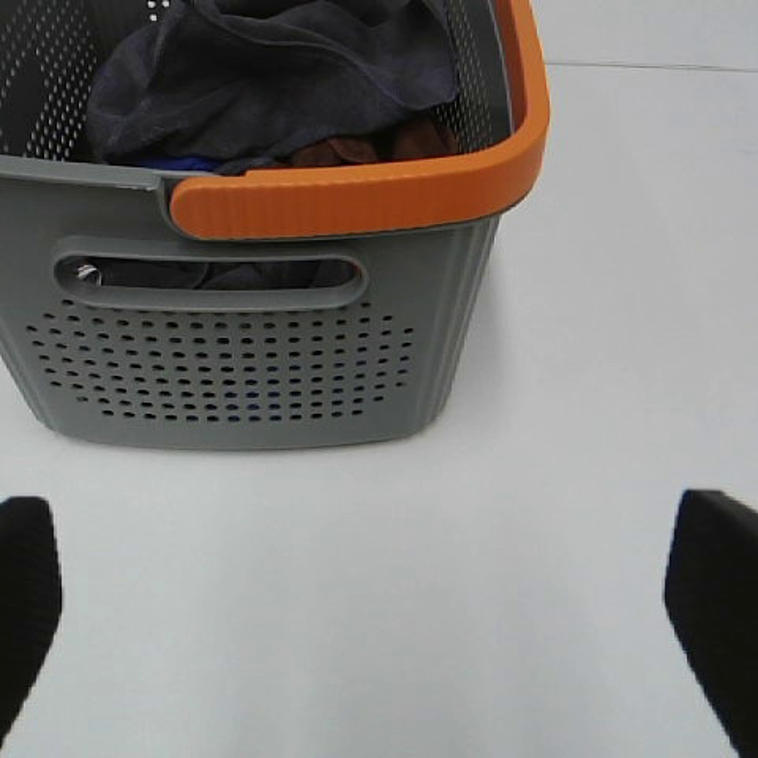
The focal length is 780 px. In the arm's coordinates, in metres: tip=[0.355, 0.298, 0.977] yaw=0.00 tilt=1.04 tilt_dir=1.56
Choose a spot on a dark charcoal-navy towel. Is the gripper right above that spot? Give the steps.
Dark charcoal-navy towel: pixel (262, 70)
Going straight down, the gripper lands: below the picture
Offset right in the picture ≈ -0.047 m
Offset up in the picture ≈ 0.328 m
Picture right, in the arm's axes = (cos(yaw), sin(yaw)) = (cos(0.00), sin(0.00)) = (1.000, 0.000)
Picture up, in the arm's axes = (-sin(yaw), cos(yaw)) = (0.000, 1.000)
Move = offset right × picture right + offset up × picture up = -0.047 × (1.000, 0.000) + 0.328 × (0.000, 1.000) = (-0.047, 0.328) m
Target = tip + move = (0.355, 0.298) + (-0.047, 0.328) = (0.308, 0.626) m
Distance to move = √((-0.047)² + 0.328²) = 0.331 m
Lined up (within 0.02 m)? 0.331 ≥ 0.02, so no
